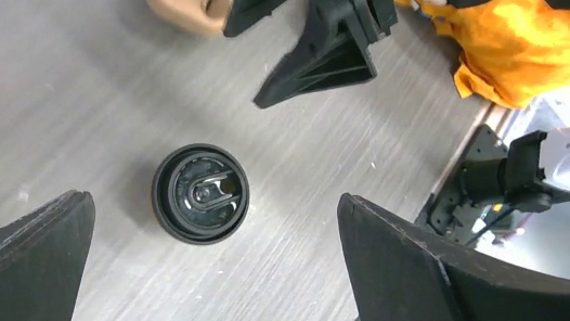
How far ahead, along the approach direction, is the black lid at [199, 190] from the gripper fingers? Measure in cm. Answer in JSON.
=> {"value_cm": 12.2}
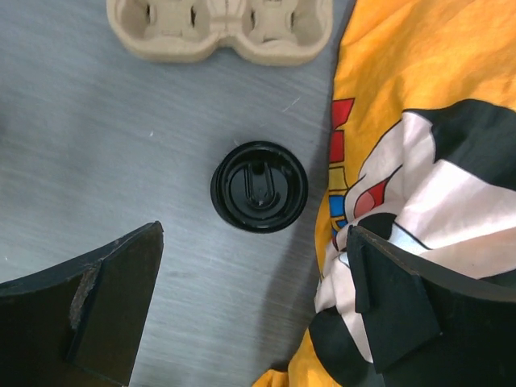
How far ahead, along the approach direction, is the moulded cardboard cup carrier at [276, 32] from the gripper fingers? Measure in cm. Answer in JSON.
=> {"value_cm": 27.6}
